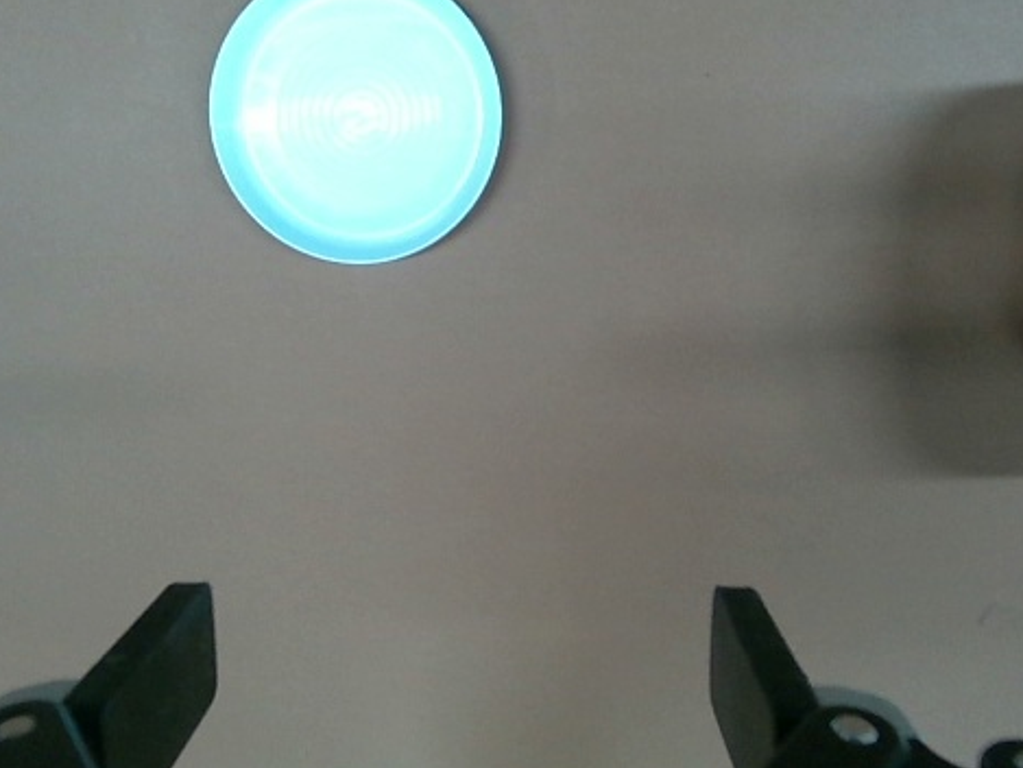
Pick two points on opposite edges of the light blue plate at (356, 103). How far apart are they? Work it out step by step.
Real span: about 18.4 cm
Edge pixels: (210, 112), (500, 112)
Apparent span = 500 - 210 = 290 px
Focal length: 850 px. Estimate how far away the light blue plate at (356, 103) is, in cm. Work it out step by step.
Depth = focal length * real span / apparent span = 850 * 18.4 / 290 = 53.9 cm
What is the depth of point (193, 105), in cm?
54.9
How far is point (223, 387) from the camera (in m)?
0.586
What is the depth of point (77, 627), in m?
0.631
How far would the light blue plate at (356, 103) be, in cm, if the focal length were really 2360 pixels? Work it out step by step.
Depth = focal length * real span / apparent span = 2360 * 18.4 / 290 = 149.7 cm
